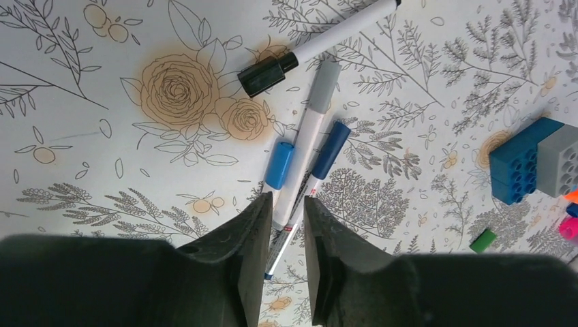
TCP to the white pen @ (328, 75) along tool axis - 7 cm
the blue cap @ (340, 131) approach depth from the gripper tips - 6 cm
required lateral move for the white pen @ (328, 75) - Right
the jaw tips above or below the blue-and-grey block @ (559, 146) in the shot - Below
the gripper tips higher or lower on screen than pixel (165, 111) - Lower
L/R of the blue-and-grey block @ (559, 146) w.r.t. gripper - Right
